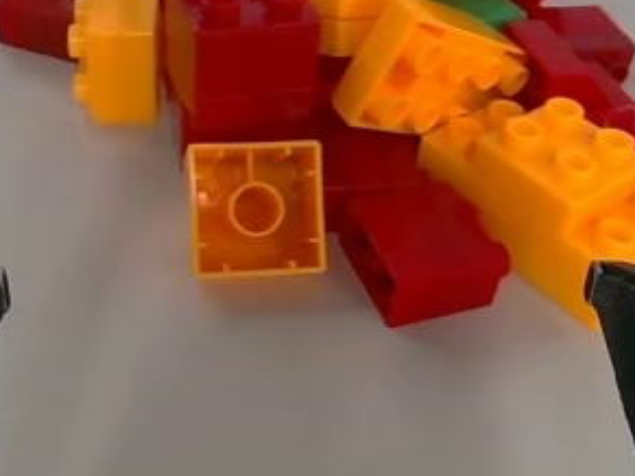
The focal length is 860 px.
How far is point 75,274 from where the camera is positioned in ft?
0.67

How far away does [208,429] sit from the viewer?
175 millimetres

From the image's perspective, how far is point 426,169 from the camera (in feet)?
0.73

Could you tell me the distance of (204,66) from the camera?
200mm

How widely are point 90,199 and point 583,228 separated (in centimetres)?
12.2

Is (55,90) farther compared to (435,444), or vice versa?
(55,90)

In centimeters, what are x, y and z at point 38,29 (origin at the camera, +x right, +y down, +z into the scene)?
(-8.5, -6.3, 25.7)

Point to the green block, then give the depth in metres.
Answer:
[476, 3], 0.240 metres

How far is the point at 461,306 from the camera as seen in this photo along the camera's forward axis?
0.663 ft

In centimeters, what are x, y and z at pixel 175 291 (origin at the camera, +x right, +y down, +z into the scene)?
(-3.4, 1.3, 20.1)

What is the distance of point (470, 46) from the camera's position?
21.4cm

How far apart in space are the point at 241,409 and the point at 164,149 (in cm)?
9.0

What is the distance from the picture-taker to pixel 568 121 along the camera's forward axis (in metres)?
0.21

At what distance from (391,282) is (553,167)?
0.04 meters

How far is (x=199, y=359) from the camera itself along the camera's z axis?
187 mm

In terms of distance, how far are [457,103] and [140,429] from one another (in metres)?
0.11
